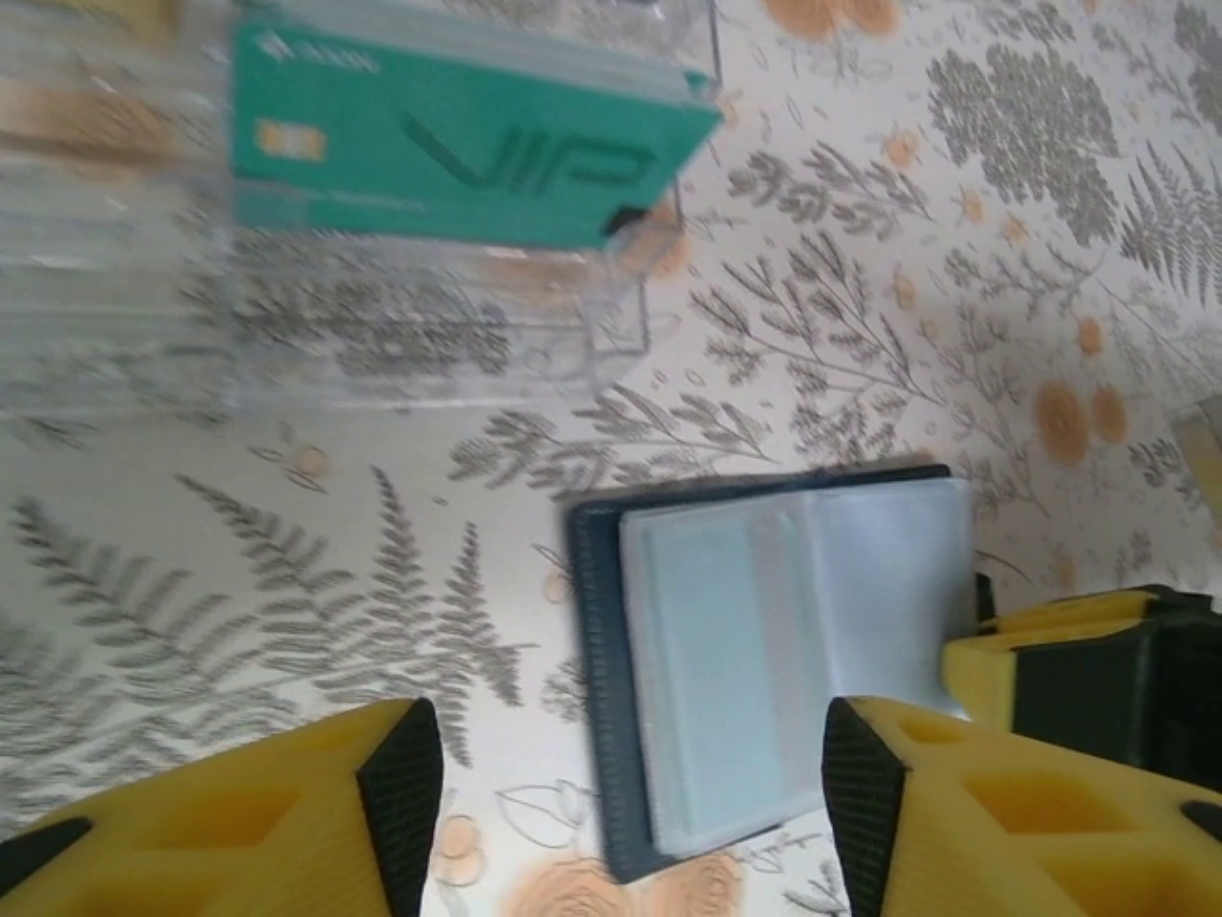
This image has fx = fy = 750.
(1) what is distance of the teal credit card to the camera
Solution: about 5.6 inches
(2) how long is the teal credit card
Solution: about 3.7 inches
